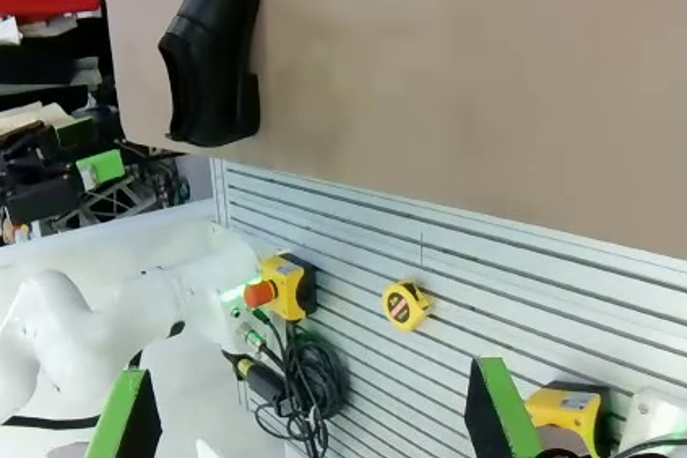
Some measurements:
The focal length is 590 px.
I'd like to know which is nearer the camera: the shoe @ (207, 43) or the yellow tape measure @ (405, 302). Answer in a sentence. For the shoe @ (207, 43) versus the yellow tape measure @ (405, 302), closer to the camera is the shoe.
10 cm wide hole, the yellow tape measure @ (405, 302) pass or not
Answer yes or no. Yes
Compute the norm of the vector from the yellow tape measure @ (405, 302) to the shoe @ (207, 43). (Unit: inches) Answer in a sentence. Taking depth into account, the yellow tape measure @ (405, 302) and the shoe @ (207, 43) are 15.2 in apart.
